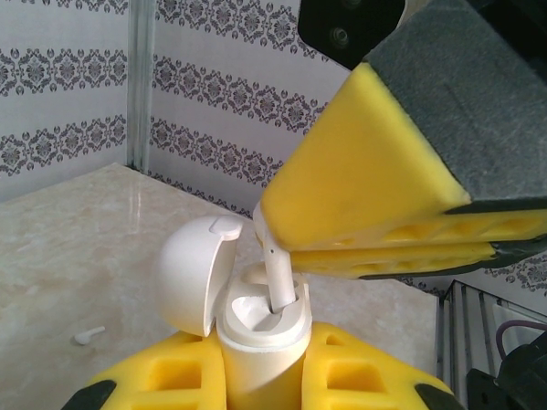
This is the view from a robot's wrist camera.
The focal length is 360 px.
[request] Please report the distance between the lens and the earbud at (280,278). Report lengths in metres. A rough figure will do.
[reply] 0.08
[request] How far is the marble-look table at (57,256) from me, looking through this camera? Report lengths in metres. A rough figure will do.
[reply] 0.50
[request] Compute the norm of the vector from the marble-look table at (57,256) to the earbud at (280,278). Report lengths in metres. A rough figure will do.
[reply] 0.52
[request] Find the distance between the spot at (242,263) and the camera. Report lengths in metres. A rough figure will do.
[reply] 0.58
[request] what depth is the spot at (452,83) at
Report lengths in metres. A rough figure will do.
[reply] 0.07
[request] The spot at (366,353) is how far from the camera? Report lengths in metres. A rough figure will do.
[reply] 0.07
